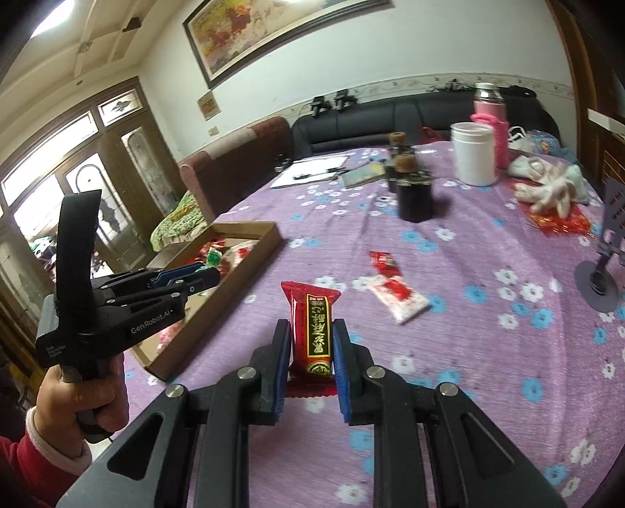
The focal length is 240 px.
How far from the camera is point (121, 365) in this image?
137 millimetres

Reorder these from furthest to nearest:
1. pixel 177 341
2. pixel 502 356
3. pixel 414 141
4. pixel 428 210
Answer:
pixel 414 141 → pixel 428 210 → pixel 177 341 → pixel 502 356

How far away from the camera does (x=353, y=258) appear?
314 mm

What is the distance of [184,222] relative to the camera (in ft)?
6.33

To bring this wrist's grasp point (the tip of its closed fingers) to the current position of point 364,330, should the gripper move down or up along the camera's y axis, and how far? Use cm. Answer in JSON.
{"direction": "down", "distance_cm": 3.0}

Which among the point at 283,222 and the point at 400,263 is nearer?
the point at 400,263

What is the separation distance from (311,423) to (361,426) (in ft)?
0.14

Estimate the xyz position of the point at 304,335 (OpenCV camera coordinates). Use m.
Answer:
(-0.003, 0.034, 0.109)

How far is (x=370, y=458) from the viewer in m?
0.13

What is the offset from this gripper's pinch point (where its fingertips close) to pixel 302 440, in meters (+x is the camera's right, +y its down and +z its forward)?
(-0.008, 0.109, 0.028)

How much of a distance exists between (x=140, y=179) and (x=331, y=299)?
11.535 feet

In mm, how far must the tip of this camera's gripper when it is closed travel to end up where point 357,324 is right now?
117

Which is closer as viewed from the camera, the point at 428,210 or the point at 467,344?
the point at 467,344

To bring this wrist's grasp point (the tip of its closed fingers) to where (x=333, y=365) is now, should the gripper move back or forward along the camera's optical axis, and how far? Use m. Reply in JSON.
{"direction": "back", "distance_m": 0.029}

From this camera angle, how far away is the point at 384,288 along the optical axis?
9.84 inches

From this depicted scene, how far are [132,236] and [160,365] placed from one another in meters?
3.24

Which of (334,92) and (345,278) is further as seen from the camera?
(334,92)

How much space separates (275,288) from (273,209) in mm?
269

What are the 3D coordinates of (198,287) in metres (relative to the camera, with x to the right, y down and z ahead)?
(-0.100, 0.022, 0.196)

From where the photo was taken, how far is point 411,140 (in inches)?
46.64

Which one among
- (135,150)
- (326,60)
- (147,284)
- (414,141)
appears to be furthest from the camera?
(135,150)

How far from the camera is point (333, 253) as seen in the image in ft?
1.10

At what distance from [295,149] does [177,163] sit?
2336 mm

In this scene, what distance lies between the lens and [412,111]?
3.666 ft

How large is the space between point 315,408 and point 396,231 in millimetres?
251

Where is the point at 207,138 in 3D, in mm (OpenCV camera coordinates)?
(-1249, -1497, 2412)

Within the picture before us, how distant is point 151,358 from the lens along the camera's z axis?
0.28 metres
